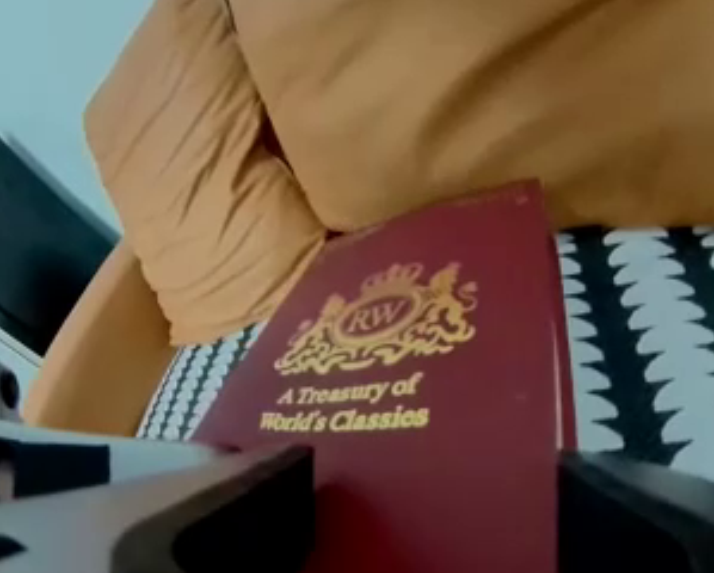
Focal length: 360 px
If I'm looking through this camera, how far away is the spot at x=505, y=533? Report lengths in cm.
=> Close to 6.5 centimetres.
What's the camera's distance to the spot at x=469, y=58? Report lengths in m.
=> That's 0.179 metres.
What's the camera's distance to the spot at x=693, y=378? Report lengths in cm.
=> It's about 13.2 centimetres away.
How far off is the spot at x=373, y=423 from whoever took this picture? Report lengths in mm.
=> 105 millimetres.
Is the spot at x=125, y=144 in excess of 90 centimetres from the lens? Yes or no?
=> no
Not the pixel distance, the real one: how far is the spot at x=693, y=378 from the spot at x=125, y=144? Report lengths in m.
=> Straight line: 0.611 metres.
